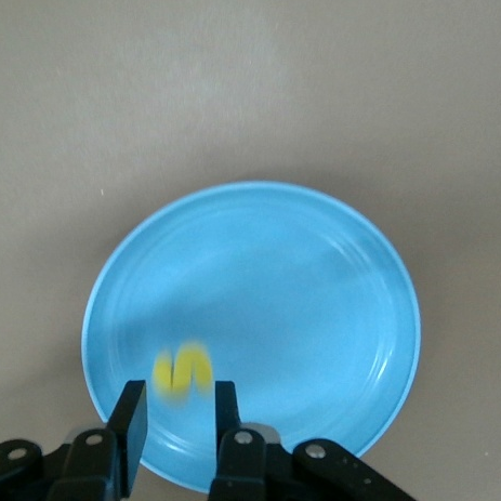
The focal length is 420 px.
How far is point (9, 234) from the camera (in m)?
0.247
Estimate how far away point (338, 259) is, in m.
0.249
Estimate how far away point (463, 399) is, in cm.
28.2
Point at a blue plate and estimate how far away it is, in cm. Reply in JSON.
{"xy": [268, 273], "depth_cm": 25.2}
